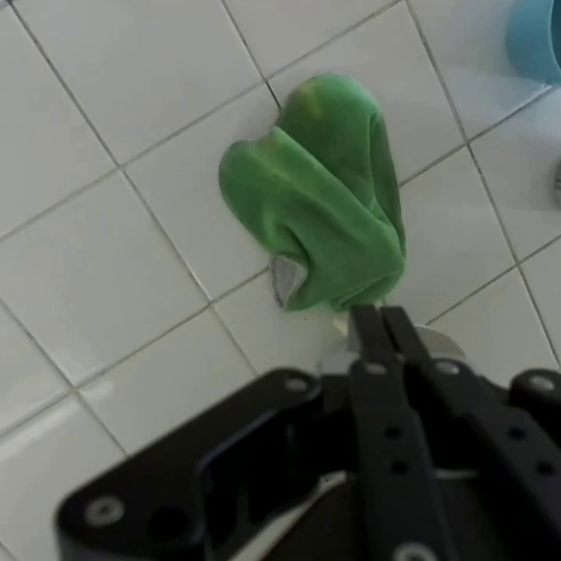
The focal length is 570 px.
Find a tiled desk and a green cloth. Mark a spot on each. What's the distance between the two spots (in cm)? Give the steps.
Tiled desk: at (33, 281), depth ≈ 37.5 cm
Green cloth: at (325, 195), depth ≈ 37.0 cm
Gap across the image ≈ 19.9 cm
Depth gap = 37.5 - 37.0 = 0.5 cm
Total distance = √(gap across the image² + depth gap²) = √(19.9² + 0.5²) = 19.9 cm
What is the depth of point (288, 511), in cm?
11.7
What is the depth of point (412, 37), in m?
0.390
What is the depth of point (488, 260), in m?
0.452
